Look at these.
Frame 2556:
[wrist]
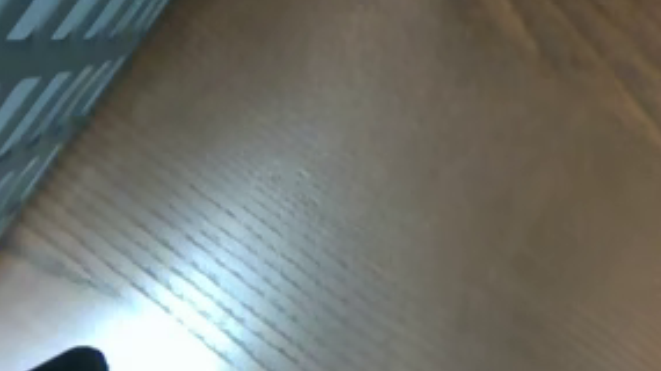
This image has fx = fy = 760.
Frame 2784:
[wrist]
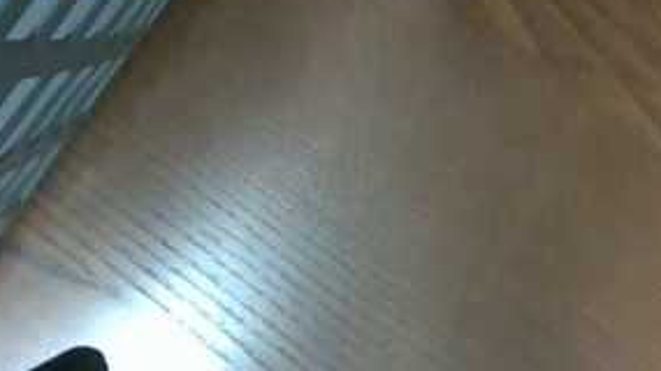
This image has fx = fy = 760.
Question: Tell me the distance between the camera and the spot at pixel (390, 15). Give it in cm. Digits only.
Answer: 30.9

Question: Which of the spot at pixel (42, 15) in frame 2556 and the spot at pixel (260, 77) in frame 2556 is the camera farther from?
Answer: spot at pixel (260, 77) in frame 2556

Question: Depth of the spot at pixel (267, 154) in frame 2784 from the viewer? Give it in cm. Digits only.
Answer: 31.9

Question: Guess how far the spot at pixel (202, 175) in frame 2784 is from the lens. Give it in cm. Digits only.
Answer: 32.2

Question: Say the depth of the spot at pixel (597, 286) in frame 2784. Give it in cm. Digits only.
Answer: 32.2

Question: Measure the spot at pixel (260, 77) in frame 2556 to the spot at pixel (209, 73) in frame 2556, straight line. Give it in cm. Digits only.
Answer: 2.0

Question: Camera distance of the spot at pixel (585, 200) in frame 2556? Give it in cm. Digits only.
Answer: 31.6

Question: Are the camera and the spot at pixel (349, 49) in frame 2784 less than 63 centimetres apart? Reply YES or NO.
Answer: YES.

